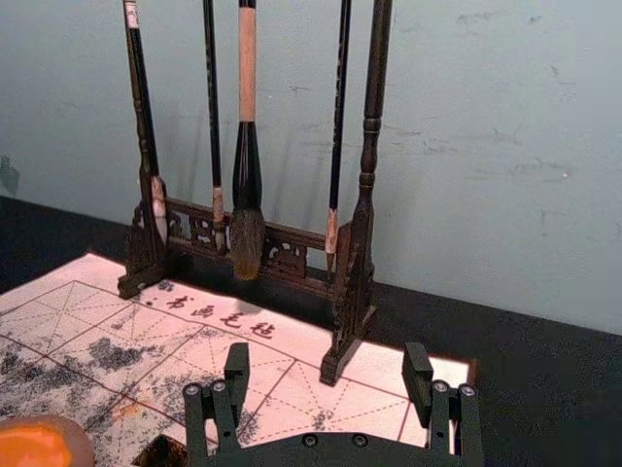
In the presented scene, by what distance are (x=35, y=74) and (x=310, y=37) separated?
475 mm

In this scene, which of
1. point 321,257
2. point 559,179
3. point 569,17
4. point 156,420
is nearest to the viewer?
point 156,420

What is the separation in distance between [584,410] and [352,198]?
287 millimetres

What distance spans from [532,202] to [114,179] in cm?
57.9

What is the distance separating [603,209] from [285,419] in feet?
1.124

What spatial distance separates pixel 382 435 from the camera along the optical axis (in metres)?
0.268

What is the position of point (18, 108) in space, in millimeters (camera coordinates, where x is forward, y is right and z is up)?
(642, -491, 212)

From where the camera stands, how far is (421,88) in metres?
0.386

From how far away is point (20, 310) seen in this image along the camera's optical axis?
0.395m

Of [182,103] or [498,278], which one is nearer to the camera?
[498,278]

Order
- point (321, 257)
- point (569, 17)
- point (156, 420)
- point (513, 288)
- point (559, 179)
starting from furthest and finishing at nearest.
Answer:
point (321, 257)
point (513, 288)
point (559, 179)
point (569, 17)
point (156, 420)

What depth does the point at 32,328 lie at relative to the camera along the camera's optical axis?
1.215ft

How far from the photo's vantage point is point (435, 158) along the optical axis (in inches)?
15.80

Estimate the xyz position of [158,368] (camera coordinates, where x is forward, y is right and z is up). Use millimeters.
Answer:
(322, -127, -114)

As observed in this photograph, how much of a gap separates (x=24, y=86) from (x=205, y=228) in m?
0.480

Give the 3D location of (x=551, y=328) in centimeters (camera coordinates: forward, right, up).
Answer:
(38.2, 24.4, -9.5)

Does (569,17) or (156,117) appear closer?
(569,17)

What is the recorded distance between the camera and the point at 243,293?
432 millimetres

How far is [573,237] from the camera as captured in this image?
0.373 m

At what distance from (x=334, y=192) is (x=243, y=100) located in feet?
0.332

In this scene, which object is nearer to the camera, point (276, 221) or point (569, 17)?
point (569, 17)

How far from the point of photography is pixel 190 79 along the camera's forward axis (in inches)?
19.16

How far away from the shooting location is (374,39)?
0.822 ft
